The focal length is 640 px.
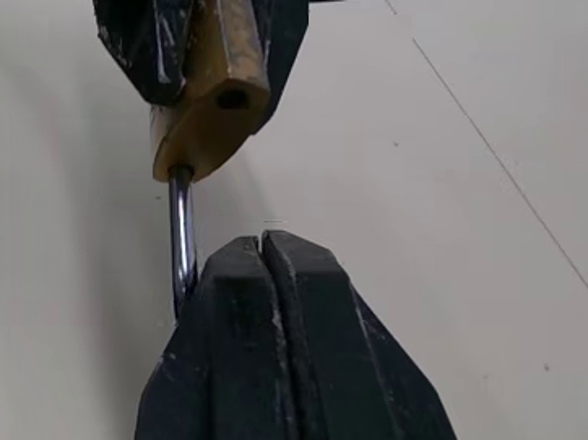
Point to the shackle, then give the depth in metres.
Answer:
(181,232), 0.094 metres

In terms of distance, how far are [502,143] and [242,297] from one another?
0.375m

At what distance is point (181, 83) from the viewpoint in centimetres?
8.8

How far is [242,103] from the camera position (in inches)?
3.56

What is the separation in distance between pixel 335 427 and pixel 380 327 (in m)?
0.017

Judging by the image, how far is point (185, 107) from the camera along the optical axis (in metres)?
0.089

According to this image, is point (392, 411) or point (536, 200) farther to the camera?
point (536, 200)

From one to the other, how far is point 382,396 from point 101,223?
0.658ft

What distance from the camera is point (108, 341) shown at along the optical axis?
0.716 feet

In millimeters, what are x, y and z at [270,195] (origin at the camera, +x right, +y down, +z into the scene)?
(-11, -11, 294)

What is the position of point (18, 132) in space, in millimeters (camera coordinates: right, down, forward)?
(-116, -37, 256)

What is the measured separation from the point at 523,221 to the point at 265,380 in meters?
0.335

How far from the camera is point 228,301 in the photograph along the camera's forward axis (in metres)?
0.071

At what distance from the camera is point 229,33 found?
0.087 m

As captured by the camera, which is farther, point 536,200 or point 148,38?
point 536,200

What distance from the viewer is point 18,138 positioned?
0.254 metres

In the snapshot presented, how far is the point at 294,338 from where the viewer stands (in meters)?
0.069
